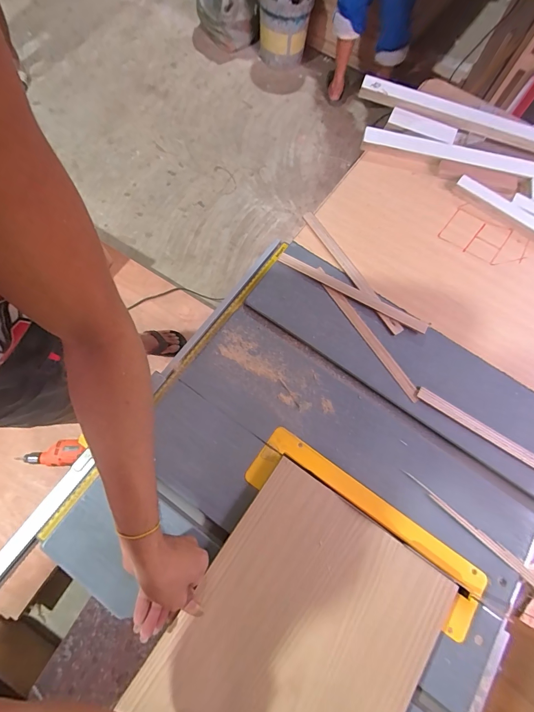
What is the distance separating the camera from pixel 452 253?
0.611m

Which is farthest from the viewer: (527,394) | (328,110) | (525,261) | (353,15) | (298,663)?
(328,110)

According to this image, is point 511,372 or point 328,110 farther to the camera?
point 328,110

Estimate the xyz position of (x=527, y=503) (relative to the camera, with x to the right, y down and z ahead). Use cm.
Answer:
(38.7, 21.9, 48.6)

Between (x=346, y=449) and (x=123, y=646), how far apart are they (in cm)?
85.7

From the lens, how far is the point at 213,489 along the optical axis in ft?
1.547

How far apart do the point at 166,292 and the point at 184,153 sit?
0.815m

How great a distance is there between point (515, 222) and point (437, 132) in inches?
9.58

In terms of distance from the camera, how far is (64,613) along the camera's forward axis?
1117mm

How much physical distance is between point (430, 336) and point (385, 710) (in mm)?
501

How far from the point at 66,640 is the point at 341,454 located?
921mm

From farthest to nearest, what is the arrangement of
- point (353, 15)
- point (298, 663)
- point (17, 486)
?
point (353, 15) > point (17, 486) > point (298, 663)

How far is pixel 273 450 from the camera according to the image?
1.606 feet

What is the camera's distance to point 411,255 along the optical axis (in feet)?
1.996

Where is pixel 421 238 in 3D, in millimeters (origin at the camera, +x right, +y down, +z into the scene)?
(293, -223, 619)

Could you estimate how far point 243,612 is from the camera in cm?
41.3

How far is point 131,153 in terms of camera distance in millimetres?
1639

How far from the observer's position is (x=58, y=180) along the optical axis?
215 millimetres

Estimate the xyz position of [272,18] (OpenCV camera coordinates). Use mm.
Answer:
(27, -1683, 1633)

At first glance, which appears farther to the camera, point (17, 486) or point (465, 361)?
point (17, 486)

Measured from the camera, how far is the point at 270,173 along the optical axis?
66.29 inches

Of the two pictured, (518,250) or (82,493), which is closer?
(82,493)

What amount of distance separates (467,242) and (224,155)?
148.9 cm
